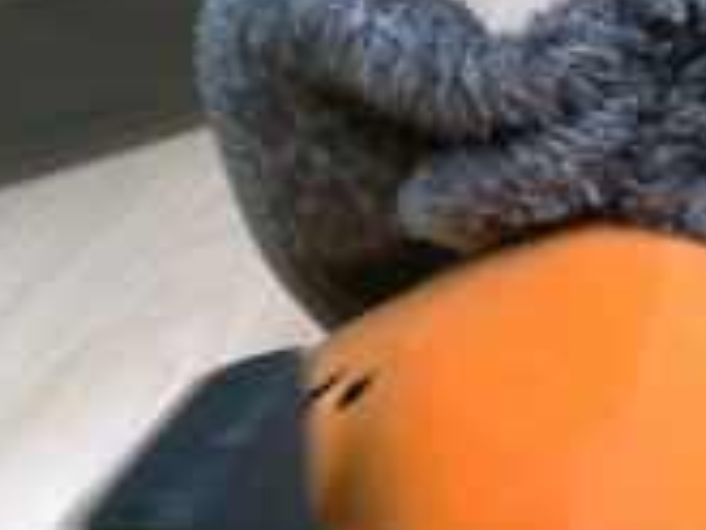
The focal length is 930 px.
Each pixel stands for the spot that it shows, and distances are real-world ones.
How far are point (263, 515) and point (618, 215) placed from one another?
71 mm

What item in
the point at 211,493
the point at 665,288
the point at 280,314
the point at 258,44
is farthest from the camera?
the point at 280,314

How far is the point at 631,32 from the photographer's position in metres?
0.122

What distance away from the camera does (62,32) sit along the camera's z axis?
30.7cm

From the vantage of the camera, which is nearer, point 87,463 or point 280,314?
point 87,463

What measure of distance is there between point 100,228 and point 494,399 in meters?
0.229

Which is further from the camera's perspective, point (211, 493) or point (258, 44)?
point (258, 44)

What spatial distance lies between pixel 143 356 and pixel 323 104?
0.502ft

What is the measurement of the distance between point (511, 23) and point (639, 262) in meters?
0.317

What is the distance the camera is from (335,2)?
13.0cm

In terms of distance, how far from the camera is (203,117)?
352 millimetres

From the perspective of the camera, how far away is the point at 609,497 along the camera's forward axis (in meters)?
0.094

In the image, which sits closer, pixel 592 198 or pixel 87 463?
pixel 592 198

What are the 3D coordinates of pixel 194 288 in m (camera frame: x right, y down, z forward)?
(-0.046, 0.008, 0.292)

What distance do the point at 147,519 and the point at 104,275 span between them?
0.239 meters

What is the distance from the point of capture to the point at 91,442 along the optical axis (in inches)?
9.84

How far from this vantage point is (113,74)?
1.064ft

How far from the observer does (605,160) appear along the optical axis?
0.122 metres

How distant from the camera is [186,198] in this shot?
1.062 feet

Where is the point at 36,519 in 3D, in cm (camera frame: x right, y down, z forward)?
(-7.5, 6.2, 23.3)

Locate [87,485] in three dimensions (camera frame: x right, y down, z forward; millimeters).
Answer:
(-64, 55, 240)

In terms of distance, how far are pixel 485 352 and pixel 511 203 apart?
2.3 centimetres

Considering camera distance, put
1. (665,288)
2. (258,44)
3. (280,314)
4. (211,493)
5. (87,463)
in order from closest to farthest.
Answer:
(211,493) < (665,288) < (258,44) < (87,463) < (280,314)
